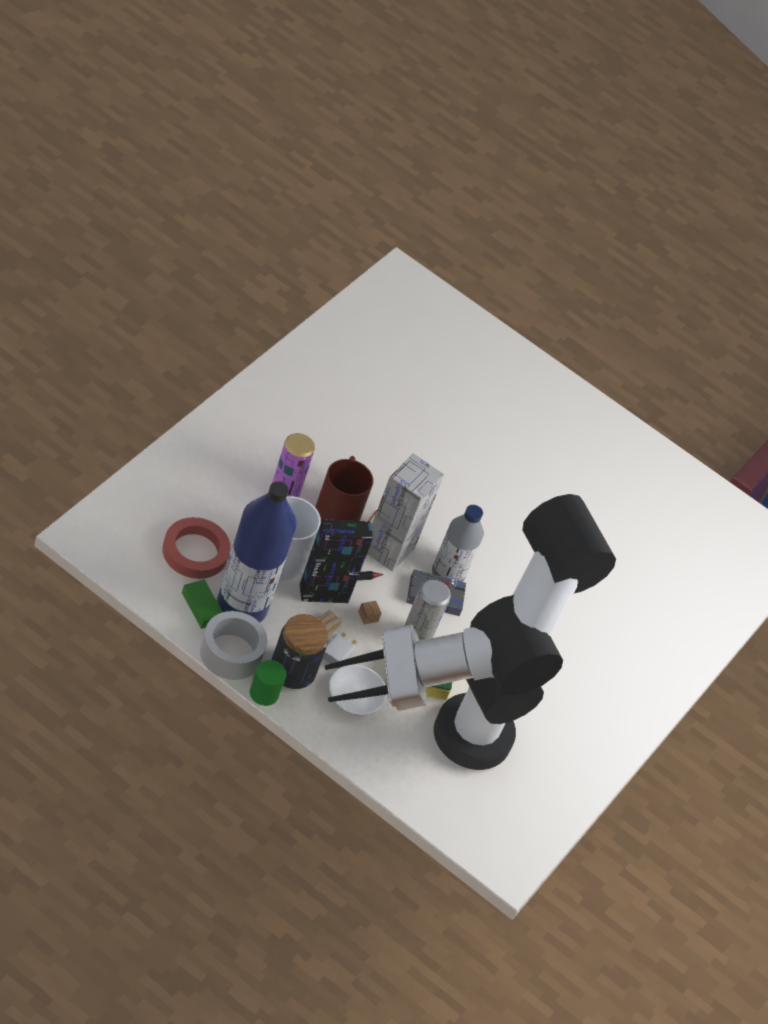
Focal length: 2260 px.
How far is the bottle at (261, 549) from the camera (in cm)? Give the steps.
Actual size ≈ 8.6 cm
Edge pixels: (234, 541), (285, 557)
Size in the image = √((285 - 234)² + (557 - 541)²) = 53 px
Distance = focal length × actual size / size in the image = 2260 × 8.6 / 53 = 366.7 cm
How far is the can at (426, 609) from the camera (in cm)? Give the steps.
Actual size ≈ 4.9 cm
Edge pixels: (413, 604), (441, 616)
Size in the image = √((441 - 413)² + (616 - 604)²) = 30 px
Distance = focal length × actual size / size in the image = 2260 × 4.9 / 30 = 369.1 cm
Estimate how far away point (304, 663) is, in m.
3.626
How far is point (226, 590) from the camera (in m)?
3.702
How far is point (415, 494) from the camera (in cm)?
373.7
